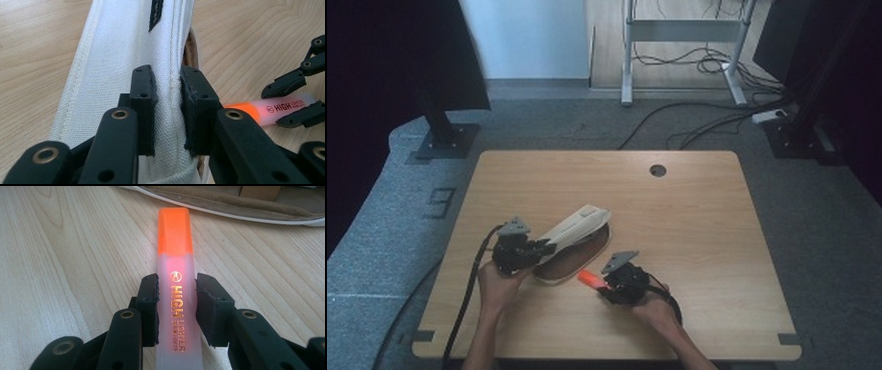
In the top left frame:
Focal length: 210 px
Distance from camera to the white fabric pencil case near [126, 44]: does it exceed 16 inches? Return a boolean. False
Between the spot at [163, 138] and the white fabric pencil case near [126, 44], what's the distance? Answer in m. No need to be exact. 0.13 meters.
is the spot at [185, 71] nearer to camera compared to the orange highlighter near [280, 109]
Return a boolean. True
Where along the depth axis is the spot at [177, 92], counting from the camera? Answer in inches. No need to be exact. 4 inches.
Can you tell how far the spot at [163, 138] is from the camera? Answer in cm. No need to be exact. 9 centimeters.
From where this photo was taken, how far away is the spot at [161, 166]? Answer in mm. 91 millimeters.
